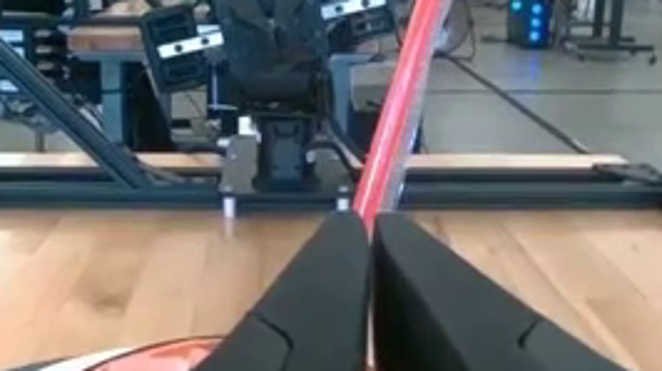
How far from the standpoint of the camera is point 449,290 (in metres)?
0.083

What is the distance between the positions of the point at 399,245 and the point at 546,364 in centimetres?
3.0

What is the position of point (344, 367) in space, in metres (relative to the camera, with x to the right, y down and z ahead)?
(0.001, 0.015, 0.068)

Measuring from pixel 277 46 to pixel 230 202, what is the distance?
233 mm

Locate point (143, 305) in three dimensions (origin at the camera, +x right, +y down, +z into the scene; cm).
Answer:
(-13.6, 8.5, 58.3)

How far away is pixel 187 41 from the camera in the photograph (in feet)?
1.954

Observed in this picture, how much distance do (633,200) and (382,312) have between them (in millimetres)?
760

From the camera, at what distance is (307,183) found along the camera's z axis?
30.58 inches

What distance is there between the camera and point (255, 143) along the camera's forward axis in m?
0.774

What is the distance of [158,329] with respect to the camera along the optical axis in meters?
0.551

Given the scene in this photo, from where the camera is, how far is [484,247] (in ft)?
2.290

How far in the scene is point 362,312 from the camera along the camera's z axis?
79 mm

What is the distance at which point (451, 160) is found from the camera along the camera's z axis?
0.880 m

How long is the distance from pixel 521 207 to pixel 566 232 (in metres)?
0.072

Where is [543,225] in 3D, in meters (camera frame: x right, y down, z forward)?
(0.193, 0.035, 0.754)

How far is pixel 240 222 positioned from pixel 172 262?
102 mm

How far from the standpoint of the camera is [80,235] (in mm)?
704
